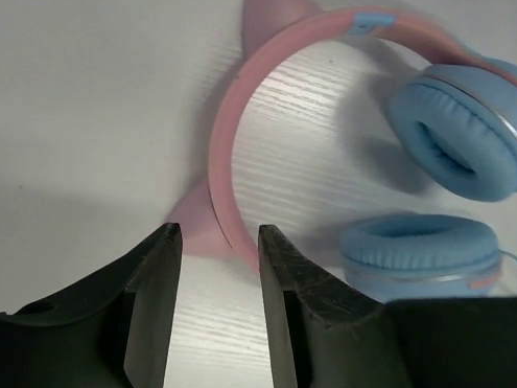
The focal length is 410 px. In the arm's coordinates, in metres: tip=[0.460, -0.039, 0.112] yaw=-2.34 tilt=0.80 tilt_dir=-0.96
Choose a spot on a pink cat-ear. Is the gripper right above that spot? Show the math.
Pink cat-ear: pixel (276, 5)
Spot straight below the gripper: (193, 197)
Gap right in the image ≈ 0.049 m
Gap up in the image ≈ 0.112 m
Image right, in the arm's axes = (cos(yaw), sin(yaw)) = (cos(-2.34), sin(-2.34)) = (-0.696, -0.718)
Image up, in the arm's axes = (-sin(yaw), cos(yaw)) = (0.718, -0.696)
Move = gap right × image right + gap up × image up = 0.049 × (-0.696, -0.718) + 0.112 × (0.718, -0.696) = (0.046, -0.113) m
Goal = tip + move = (0.460, -0.039) + (0.046, -0.113) = (0.506, -0.152) m
Length of the move = √(0.046² + (-0.113)²) = 0.122 m
Lined up (within 0.02 m)? 0.122 ≥ 0.02, so no
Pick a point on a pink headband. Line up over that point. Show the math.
Pink headband: pixel (211, 214)
Spot straight below the gripper: (193, 197)
Gap right in the image ≈ 0.010 m
Gap up in the image ≈ -0.009 m
Image right, in the arm's axes = (cos(yaw), sin(yaw)) = (cos(-2.34), sin(-2.34)) = (-0.696, -0.718)
Image up, in the arm's axes = (-sin(yaw), cos(yaw)) = (0.718, -0.696)
Move = gap right × image right + gap up × image up = 0.010 × (-0.696, -0.718) + (-0.009) × (0.718, -0.696) = (-0.013, -0.001) m
Goal = tip + move = (0.460, -0.039) + (-0.013, -0.001) = (0.447, -0.040) m
Length of the move = √((-0.013)² + (-0.001)²) = 0.013 m
Lined up already (within 0.02 m)? 0.013 < 0.02, so yes
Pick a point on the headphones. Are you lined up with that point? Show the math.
Headphones: pixel (475, 118)
Spot straight below the gripper: (193, 197)
Gap right in the image ≈ 0.132 m
Gap up in the image ≈ 0.045 m
Image right, in the arm's axes = (cos(yaw), sin(yaw)) = (cos(-2.34), sin(-2.34)) = (-0.696, -0.718)
Image up, in the arm's axes = (-sin(yaw), cos(yaw)) = (0.718, -0.696)
Move = gap right × image right + gap up × image up = 0.132 × (-0.696, -0.718) + 0.045 × (0.718, -0.696) = (-0.060, -0.126) m
Goal = tip + move = (0.460, -0.039) + (-0.060, -0.126) = (0.400, -0.165) m
Length of the move = √((-0.060)² + (-0.126)²) = 0.140 m
Lined up (within 0.02 m)? 0.140 ≥ 0.02, so no
